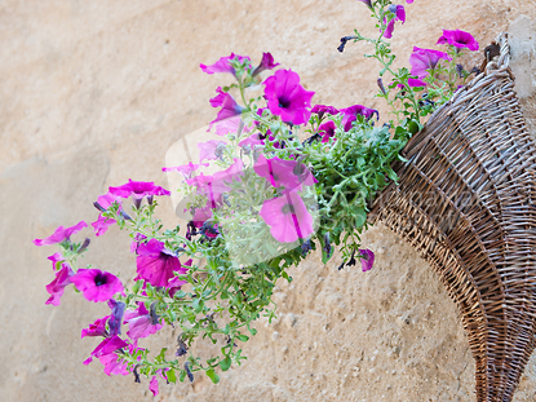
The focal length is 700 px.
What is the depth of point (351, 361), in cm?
103.5
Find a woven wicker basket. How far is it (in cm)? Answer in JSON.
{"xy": [481, 224], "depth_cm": 76.8}
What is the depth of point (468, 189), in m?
0.758
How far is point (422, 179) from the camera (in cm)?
74.9
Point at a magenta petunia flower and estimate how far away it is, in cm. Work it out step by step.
Pixel: (283, 172)
Endpoints: (253, 166), (315, 181)
Span in pixels = √((315 - 253)² + (181 - 166)²) = 64 px
Real span ≈ 6.3 cm
Depth = focal length × real span / span in pixels = 700 × 6.3 / 64 = 68.9 cm
